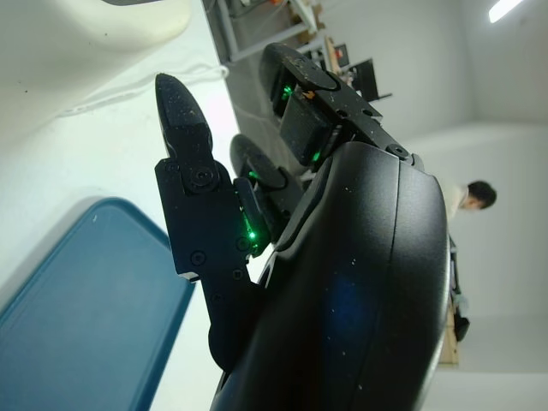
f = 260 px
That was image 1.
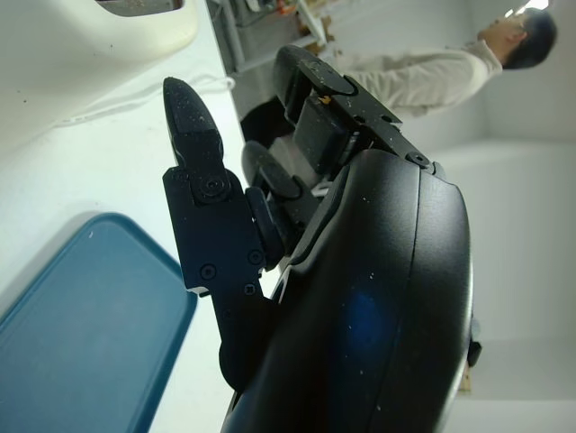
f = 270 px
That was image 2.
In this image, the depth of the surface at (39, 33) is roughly 0.100 m.
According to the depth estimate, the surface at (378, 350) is 0.053 m from the camera.
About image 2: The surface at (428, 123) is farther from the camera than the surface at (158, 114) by 2.640 m.
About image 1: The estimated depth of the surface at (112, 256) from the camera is 0.254 m.
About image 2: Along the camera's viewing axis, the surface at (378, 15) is 2.879 m out.
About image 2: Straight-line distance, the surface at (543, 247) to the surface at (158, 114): 3.496 m.
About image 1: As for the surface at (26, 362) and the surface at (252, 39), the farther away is the surface at (252, 39).
